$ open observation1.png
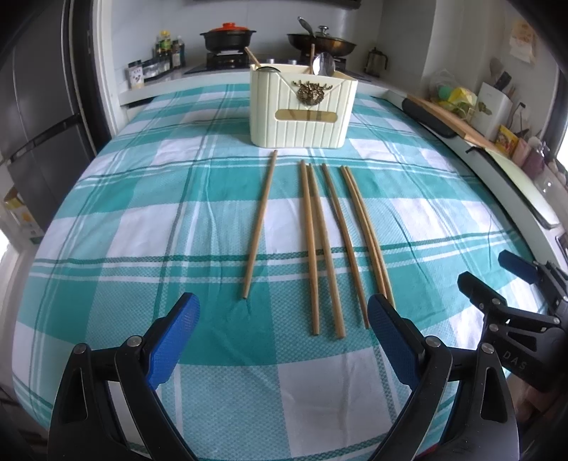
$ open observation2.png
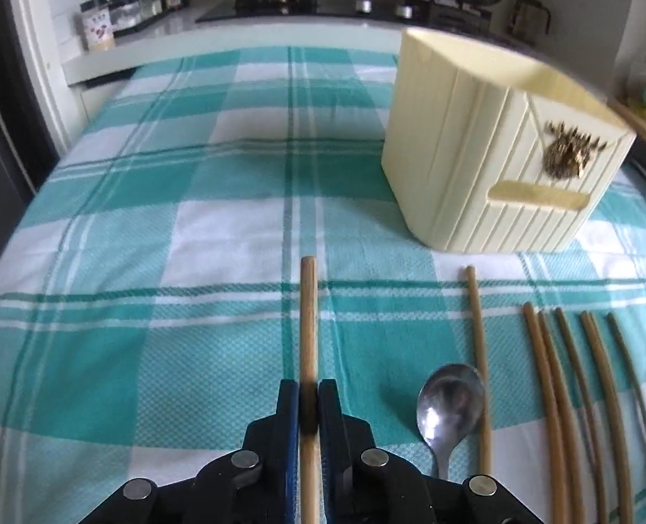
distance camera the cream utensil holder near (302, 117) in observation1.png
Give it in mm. 296 mm
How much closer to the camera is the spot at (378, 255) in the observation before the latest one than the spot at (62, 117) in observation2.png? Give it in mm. 274 mm
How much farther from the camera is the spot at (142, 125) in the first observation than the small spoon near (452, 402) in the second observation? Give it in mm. 263 mm
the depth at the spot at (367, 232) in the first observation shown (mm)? 225 mm
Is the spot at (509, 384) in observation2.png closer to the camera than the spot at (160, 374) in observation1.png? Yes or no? No
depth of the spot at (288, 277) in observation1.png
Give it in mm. 189 mm
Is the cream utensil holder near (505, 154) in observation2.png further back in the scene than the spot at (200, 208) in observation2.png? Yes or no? No
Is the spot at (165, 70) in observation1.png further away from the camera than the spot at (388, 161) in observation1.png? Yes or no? Yes
